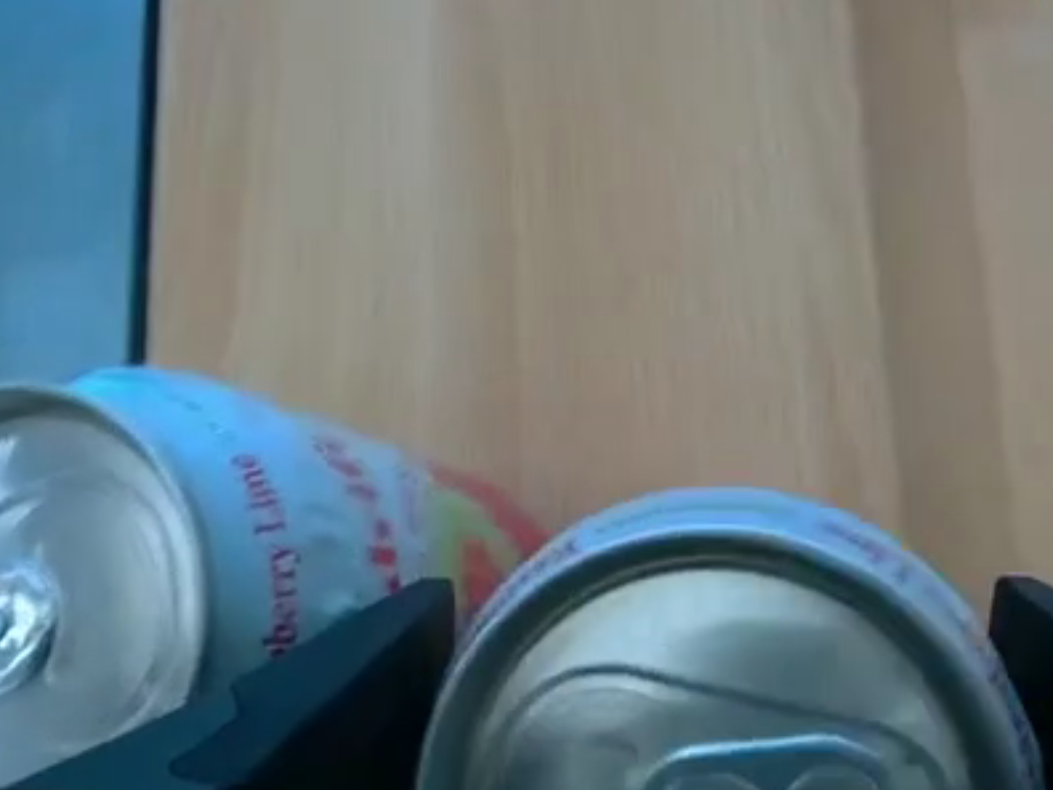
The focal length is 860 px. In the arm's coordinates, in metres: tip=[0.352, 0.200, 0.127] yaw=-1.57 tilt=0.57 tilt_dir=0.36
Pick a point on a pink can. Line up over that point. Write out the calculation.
Pink can: pixel (721, 772)
Where the gripper would land: (712, 613)
Error right in the picture ≈ 0.005 m
Error up in the picture ≈ -0.014 m
Picture right, in the arm's axes = (cos(yaw), sin(yaw)) = (cos(-1.57), sin(-1.57)) = (0.001, -1.000)
Picture up, in the arm's axes = (-sin(yaw), cos(yaw)) = (1.000, 0.001)
Move = error right · picture right + error up · picture up = 0.005 · (0.001, -1.000) + (-0.014) · (1.000, 0.001) = (-0.014, -0.005) m
Target = tip + move = (0.352, 0.200) + (-0.014, -0.005) = (0.338, 0.195) m
Length of the move = √((-0.014)² + (-0.005)²) = 0.015 m
Lined up to begin with (within 0.02 m)? 0.015 < 0.02, so yes
